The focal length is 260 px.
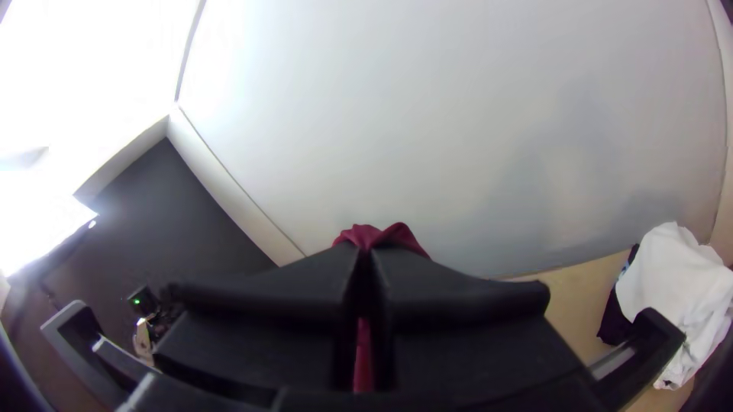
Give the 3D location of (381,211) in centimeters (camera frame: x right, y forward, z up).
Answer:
(4.7, 85.1, -12.0)

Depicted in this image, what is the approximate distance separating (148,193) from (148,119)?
20.35 inches

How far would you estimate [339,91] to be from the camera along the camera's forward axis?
2.111ft

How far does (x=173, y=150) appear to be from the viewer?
1507 millimetres

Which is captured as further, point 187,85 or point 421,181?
point 187,85

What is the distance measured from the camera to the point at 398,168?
706 mm

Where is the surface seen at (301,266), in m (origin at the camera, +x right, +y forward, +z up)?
(-0.017, 0.062, -0.023)

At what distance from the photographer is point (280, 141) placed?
34.47 inches

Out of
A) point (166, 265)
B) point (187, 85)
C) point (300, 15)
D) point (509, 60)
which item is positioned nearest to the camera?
point (509, 60)

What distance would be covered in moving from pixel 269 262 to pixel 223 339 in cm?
198.4

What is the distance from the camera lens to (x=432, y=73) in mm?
507

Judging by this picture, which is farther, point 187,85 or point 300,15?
point 187,85

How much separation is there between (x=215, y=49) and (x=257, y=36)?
0.250m

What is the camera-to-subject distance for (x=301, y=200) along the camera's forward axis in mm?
1041

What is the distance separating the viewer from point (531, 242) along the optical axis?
63.3cm

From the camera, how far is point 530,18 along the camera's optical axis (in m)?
0.342

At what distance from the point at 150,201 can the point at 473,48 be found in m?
1.935

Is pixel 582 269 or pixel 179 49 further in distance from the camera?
pixel 179 49

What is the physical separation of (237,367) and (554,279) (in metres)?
0.685

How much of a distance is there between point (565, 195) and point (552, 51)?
1.137 feet

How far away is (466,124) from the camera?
0.540 m

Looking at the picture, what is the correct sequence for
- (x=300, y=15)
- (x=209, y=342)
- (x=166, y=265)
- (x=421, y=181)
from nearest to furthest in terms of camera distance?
1. (x=209, y=342)
2. (x=300, y=15)
3. (x=421, y=181)
4. (x=166, y=265)

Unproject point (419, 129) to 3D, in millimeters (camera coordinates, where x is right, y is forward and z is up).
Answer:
(124, 605, 108)
